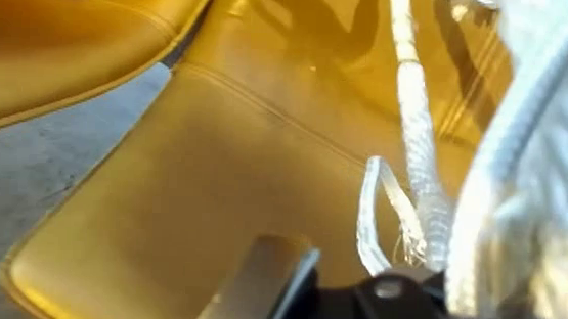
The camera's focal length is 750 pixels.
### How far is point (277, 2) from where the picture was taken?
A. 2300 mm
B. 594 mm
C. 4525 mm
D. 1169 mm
B

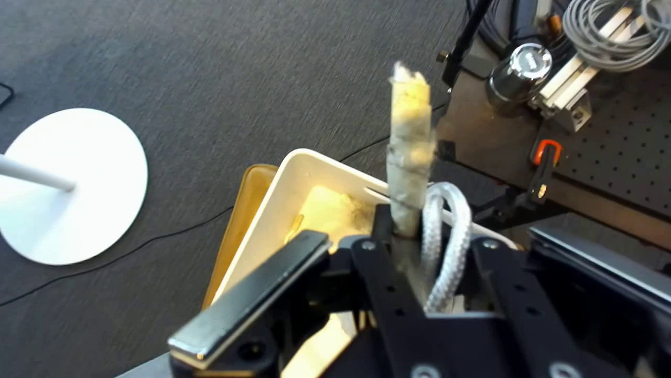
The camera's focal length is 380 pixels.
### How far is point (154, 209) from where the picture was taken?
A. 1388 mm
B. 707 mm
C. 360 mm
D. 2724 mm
A

